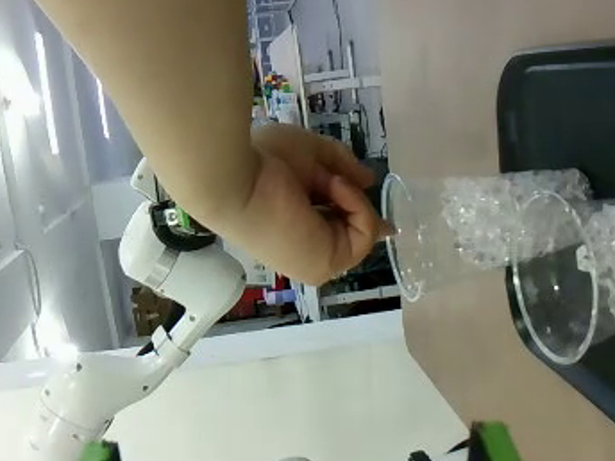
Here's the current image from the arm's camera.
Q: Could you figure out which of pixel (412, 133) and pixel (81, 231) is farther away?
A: Pixel (81, 231)
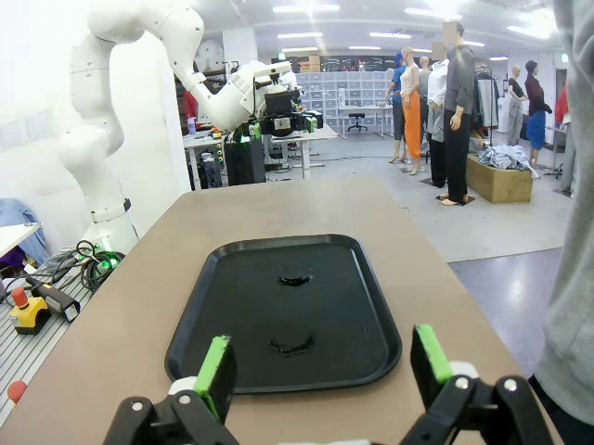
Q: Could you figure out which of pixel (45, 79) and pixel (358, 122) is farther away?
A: Pixel (358, 122)
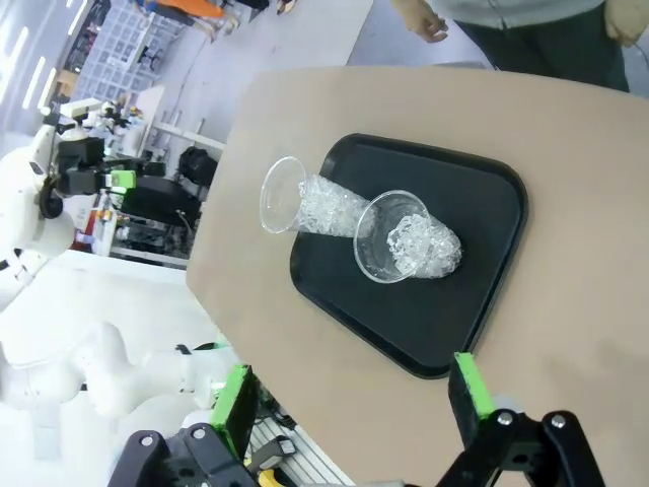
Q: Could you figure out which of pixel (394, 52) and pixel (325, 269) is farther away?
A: Pixel (394, 52)
